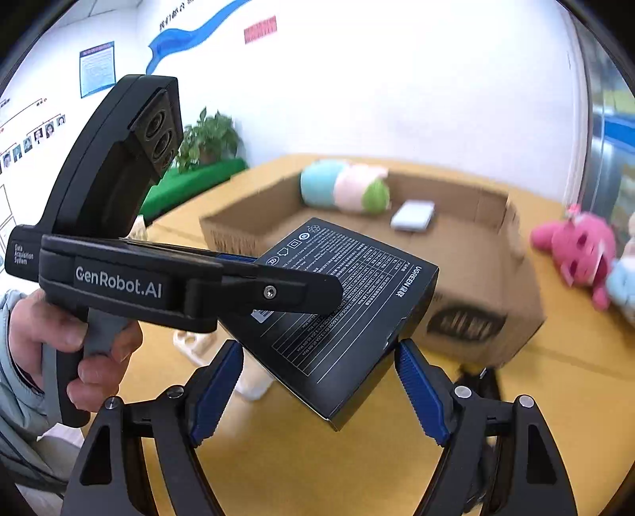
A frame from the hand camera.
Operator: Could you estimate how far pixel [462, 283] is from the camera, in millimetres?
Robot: It's roughly 292 mm from the lens.
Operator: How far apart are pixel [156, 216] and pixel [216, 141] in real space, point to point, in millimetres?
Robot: About 522 mm, straight-line.
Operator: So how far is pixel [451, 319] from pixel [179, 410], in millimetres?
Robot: roughly 214 mm
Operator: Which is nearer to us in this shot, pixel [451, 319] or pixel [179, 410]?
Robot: That's pixel [179, 410].
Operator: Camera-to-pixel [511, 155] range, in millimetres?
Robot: 609 mm.
